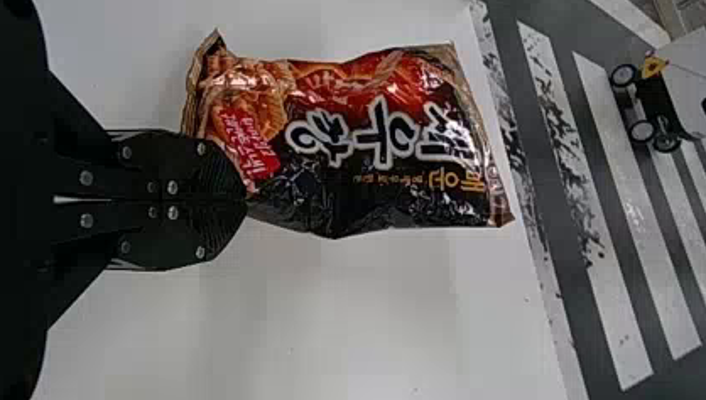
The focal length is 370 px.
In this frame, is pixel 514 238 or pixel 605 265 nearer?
pixel 514 238

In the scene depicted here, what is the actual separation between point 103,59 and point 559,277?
2.018 m

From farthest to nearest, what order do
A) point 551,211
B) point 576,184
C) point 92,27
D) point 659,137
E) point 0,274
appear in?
point 659,137, point 576,184, point 551,211, point 92,27, point 0,274

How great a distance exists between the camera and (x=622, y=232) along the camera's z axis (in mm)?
2342

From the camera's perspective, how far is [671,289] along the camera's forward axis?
8.194 feet

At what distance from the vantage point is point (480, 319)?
0.364m

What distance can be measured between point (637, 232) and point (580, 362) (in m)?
1.313

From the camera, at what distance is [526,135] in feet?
6.637

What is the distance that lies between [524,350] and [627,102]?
371.0 cm

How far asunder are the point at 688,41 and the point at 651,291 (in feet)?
6.251

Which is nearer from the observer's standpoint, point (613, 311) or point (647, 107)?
point (613, 311)

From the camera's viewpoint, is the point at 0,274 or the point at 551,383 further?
the point at 551,383

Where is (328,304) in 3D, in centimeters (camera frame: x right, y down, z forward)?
(-1.9, 8.0, 28.2)

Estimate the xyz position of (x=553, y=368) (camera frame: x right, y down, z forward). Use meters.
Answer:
(0.223, 0.188, 0.402)

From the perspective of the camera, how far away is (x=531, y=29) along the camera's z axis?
97.79 inches

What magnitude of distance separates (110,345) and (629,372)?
2461mm

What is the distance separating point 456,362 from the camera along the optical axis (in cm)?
33.2

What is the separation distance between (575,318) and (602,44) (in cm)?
274.6

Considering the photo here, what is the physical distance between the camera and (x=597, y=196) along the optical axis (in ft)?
7.499

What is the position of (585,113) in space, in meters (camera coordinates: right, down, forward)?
(1.660, -0.617, 2.567)

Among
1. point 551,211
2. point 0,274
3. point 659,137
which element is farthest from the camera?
point 659,137

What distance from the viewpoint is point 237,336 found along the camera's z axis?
0.241 meters

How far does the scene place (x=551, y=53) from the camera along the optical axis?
255.6cm
